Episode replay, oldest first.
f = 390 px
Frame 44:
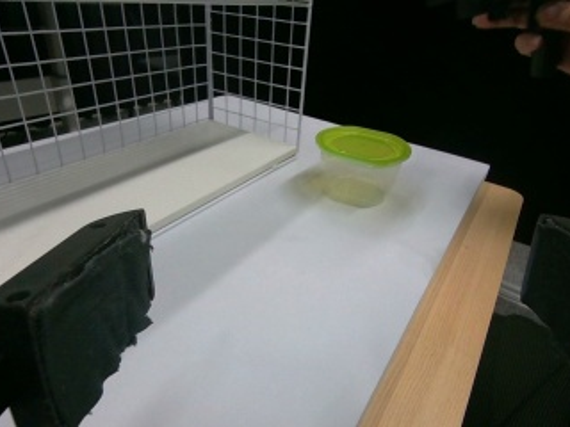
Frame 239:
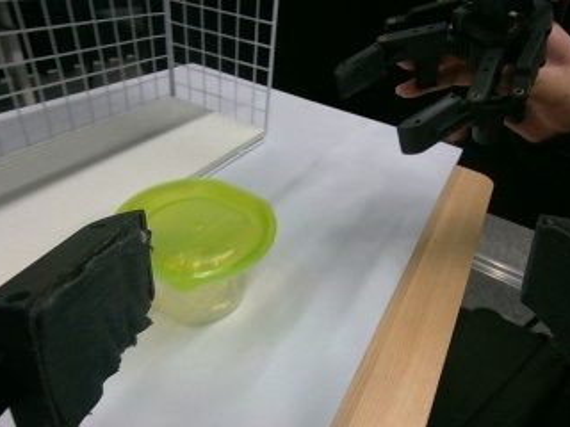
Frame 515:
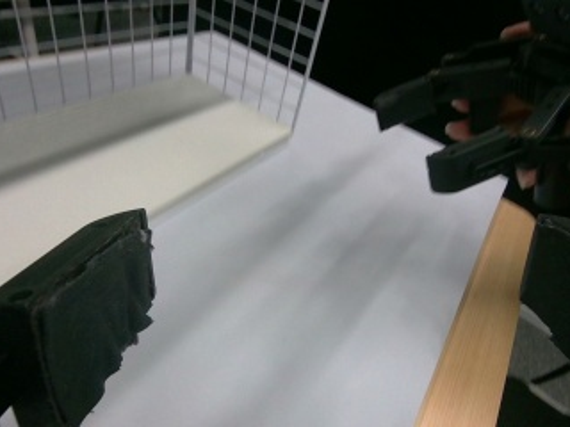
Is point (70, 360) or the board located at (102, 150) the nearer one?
In this photo, of point (70, 360) and the board located at (102, 150), the one closer to the camera is point (70, 360).

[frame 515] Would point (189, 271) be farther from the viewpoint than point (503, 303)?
No

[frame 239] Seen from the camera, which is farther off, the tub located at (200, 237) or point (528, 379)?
Of the tub located at (200, 237) and point (528, 379), the more distant from the viewpoint is point (528, 379).

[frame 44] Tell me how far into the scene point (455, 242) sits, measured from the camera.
Point (455, 242) has a depth from the camera of 398 mm.

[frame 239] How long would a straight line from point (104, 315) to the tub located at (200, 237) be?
The vector from point (104, 315) to the tub located at (200, 237) has a length of 182 mm.

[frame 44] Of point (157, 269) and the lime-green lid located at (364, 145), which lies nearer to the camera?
Of the two, point (157, 269) and the lime-green lid located at (364, 145), the one nearest the camera is point (157, 269).

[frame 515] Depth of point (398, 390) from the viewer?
From the look of it, point (398, 390) is 238 mm from the camera.

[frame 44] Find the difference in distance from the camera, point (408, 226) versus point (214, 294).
Taking point (214, 294) as the reference, point (408, 226) is farther away by 105 mm.

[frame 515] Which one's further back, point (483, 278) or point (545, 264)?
Of the pair point (483, 278) and point (545, 264), the one farther out is point (483, 278).

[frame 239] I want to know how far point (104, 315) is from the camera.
From the lens, point (104, 315) is about 72 mm away.

